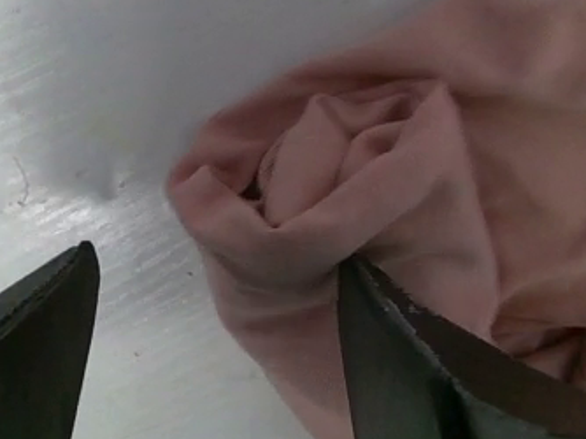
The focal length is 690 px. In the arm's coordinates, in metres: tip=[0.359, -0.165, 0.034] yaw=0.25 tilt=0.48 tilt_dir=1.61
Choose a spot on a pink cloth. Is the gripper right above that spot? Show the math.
Pink cloth: at (564, 153)
Spot straight below the gripper: (215, 262)
Offset right in the image ≈ 0.081 m
Offset up in the image ≈ 0.021 m
Image right, in the arm's axes = (cos(yaw), sin(yaw)) = (cos(0.25), sin(0.25)) = (0.969, 0.247)
Image up, in the arm's axes = (-sin(yaw), cos(yaw)) = (-0.247, 0.969)
Move = offset right * image right + offset up * image up = 0.081 * (0.969, 0.247) + 0.021 * (-0.247, 0.969) = (0.073, 0.040) m
Goal = tip + move = (0.359, -0.165) + (0.073, 0.040) = (0.432, -0.125) m
Length of the move = sqrt(0.073^2 + 0.040^2) = 0.083 m
Lined up (within 0.02 m)? 0.083 >= 0.02, so no
